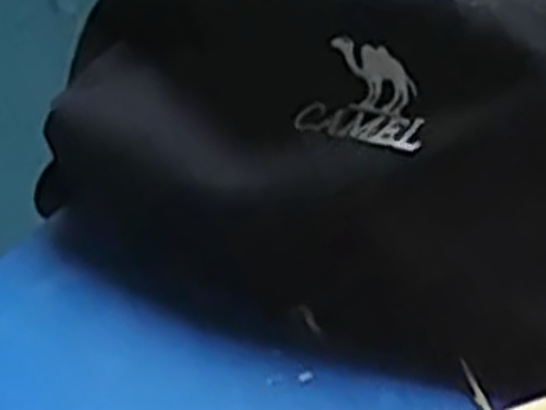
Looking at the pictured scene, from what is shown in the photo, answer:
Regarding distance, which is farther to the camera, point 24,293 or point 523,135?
point 24,293

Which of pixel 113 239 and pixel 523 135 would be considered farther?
pixel 113 239

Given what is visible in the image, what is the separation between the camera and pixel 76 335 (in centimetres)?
45.1

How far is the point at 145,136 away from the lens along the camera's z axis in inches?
19.69

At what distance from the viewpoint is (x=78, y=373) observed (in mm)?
434

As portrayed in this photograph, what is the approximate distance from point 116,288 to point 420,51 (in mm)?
153

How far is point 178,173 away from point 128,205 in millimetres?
25

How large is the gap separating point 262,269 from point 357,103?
0.07 metres

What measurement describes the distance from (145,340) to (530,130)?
161 mm

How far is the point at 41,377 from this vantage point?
429 millimetres

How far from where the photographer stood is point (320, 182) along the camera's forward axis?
0.45 metres

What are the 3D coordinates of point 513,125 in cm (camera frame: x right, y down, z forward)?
(8.0, -2.7, 40.5)

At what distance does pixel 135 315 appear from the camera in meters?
0.47

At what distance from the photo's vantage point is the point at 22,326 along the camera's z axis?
45.0 centimetres

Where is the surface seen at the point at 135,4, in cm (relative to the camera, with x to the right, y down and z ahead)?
(-6.1, -8.8, 53.6)

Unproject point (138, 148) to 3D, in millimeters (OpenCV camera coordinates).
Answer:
(-55, -23, 499)

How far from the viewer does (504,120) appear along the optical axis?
0.41 metres

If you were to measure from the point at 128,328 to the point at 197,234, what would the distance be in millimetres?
46

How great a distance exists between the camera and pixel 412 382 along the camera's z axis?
1.413 ft

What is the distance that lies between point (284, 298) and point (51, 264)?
0.10 m

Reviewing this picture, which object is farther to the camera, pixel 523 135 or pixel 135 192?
pixel 135 192
